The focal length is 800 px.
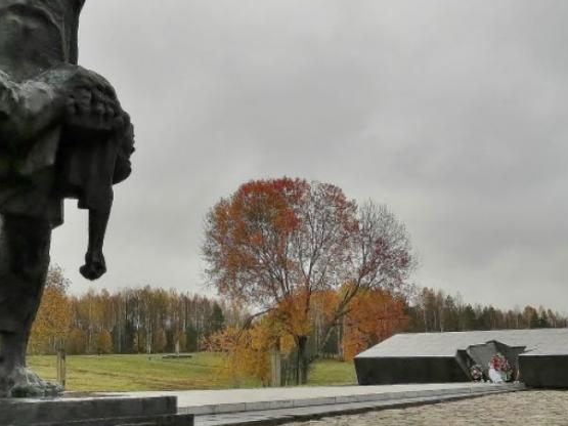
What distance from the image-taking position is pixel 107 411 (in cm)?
461

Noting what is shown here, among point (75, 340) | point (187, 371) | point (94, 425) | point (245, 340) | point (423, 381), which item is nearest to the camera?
point (94, 425)

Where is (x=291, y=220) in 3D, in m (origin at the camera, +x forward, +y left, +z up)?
(32.30, -0.26, -0.33)

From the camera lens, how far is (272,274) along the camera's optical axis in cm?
3206

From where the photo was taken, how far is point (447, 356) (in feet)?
81.9

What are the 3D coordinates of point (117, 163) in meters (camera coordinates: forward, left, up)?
(5.33, 1.12, 0.33)

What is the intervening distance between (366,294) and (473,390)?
13.1 m

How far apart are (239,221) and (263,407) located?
62.1 ft

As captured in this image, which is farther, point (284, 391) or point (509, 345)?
point (509, 345)

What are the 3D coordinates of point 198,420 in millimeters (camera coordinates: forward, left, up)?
(12140, 1321, -3176)

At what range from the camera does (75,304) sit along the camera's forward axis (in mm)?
62259

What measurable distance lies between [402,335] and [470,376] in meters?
4.08

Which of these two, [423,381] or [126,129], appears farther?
[423,381]

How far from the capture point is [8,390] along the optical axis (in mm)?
4894

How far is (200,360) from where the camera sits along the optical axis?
50.2 m

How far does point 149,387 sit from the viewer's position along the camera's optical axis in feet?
96.7

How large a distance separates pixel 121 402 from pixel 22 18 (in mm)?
2485

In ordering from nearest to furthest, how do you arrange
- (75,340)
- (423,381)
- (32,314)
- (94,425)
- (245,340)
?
1. (94,425)
2. (32,314)
3. (423,381)
4. (245,340)
5. (75,340)

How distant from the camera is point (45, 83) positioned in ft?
15.9

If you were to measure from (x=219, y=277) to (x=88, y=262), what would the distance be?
27.1 metres

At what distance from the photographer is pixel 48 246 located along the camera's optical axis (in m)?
5.35

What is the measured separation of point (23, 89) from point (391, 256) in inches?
1149

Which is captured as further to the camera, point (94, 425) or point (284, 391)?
point (284, 391)
